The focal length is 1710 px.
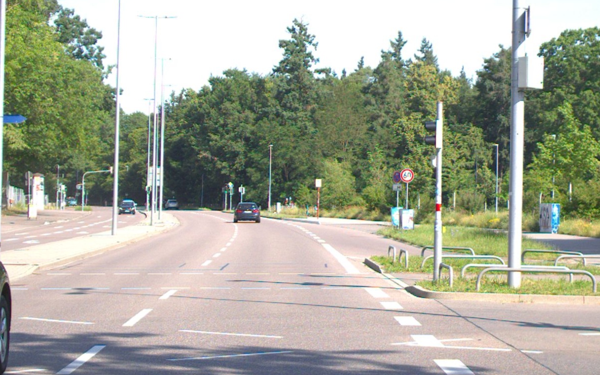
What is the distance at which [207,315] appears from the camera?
2246 cm

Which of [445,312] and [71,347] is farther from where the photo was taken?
[445,312]

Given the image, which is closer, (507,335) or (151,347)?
(151,347)

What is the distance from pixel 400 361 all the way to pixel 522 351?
1.77 m

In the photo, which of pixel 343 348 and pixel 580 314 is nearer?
pixel 343 348

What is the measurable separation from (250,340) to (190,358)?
215 centimetres

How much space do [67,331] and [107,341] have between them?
1.61 meters

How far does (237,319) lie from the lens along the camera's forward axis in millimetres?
21667

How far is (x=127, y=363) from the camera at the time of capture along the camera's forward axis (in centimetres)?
1577

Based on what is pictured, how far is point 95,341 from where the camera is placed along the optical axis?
1821 centimetres

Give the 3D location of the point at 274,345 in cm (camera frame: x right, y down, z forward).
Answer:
(-27, 164, 1784)

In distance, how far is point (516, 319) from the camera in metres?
22.0

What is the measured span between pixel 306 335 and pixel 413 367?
380 cm

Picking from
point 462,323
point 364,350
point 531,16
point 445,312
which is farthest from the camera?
point 531,16

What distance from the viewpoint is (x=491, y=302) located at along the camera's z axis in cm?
2531

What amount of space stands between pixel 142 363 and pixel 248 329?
4349 millimetres

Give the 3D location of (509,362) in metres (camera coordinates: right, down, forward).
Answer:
(1.98, 1.65, 16.24)

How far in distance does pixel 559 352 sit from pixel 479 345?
1.06 m

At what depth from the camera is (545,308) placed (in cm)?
2454

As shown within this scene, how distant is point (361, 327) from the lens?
20.4 m

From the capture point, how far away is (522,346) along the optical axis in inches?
706

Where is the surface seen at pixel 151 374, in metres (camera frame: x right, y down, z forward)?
(-1.28, 1.60, 14.77)

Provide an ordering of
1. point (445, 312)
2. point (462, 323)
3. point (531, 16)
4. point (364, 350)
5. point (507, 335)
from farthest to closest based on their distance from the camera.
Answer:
point (531, 16)
point (445, 312)
point (462, 323)
point (507, 335)
point (364, 350)
